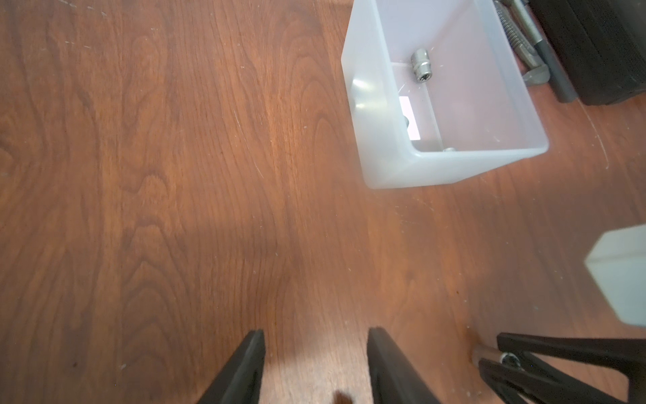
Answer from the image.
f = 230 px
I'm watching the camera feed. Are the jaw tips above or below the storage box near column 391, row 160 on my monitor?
Below.
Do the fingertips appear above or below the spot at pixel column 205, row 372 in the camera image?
Above.
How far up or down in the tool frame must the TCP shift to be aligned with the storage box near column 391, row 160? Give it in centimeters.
4.7 centimeters up.
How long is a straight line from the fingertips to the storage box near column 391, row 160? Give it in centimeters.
10.3 centimeters.
